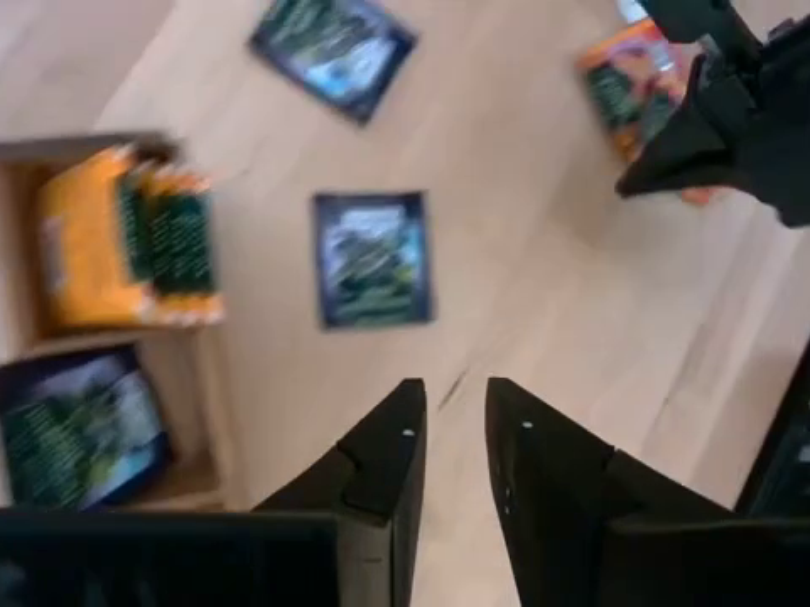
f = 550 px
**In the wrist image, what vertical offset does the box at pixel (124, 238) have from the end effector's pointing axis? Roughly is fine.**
Up by 1 centimeter

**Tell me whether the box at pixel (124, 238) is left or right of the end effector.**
Left

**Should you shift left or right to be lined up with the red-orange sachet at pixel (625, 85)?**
Right

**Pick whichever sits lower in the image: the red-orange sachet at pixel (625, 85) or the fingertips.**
The fingertips

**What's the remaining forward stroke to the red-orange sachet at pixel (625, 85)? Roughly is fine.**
28 centimeters

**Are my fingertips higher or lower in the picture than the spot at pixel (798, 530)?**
Higher

